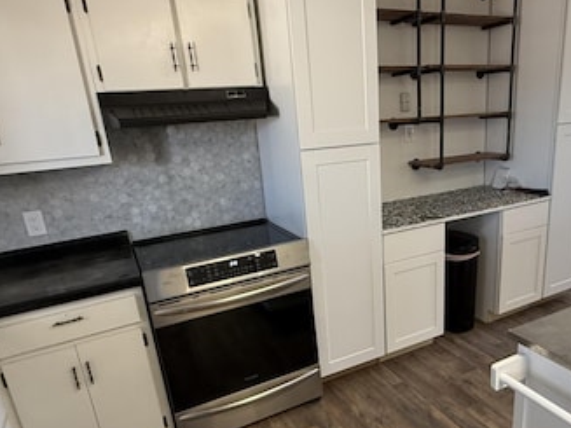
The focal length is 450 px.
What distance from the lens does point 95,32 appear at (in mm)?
2193

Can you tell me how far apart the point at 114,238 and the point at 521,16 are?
303 centimetres

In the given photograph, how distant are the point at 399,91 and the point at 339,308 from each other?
1.61 metres

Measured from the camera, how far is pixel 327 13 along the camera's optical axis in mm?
2253

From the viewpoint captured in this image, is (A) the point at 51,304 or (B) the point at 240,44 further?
(B) the point at 240,44

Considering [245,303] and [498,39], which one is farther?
[498,39]

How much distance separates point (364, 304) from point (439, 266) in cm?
60

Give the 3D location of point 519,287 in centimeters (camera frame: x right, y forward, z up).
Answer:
(175, 306, -55)

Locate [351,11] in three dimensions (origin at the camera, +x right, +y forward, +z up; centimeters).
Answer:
(35, 230, 98)

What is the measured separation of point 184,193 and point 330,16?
1204 millimetres

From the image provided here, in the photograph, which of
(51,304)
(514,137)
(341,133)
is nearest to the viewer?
(51,304)

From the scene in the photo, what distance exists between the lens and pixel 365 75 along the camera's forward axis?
2.37 m

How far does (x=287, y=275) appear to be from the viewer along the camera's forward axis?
7.41ft

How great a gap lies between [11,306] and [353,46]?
188 cm

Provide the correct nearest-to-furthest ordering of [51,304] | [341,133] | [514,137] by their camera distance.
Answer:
[51,304]
[341,133]
[514,137]

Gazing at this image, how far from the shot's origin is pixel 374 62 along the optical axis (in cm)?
239

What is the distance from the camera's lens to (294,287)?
7.48ft

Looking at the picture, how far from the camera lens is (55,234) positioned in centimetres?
245

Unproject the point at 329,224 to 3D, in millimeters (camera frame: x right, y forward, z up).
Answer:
(253, 2385, -67)

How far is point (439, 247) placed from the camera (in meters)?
2.72

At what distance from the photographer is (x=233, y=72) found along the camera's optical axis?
2.39 metres

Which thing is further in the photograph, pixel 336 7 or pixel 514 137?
pixel 514 137

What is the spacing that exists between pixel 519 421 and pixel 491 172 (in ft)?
8.86
